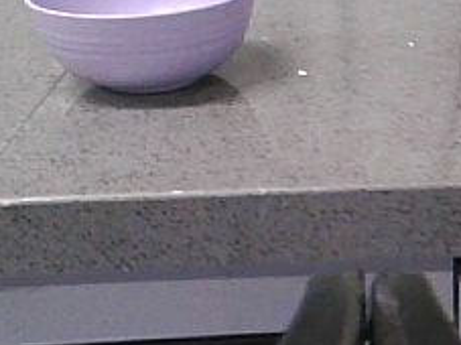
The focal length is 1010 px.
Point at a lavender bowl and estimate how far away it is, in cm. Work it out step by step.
Location: (139, 27)
Edges: (37, 27), (246, 27)
Span in the image = 246 - 37 = 209 px
Real span ~ 11.6 cm
Distance from the camera = focal length * real span / span in the image = 1010 * 11.6 / 209 = 56.1 cm
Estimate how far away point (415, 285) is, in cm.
10.7
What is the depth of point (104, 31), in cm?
55.3
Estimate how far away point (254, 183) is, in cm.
48.3
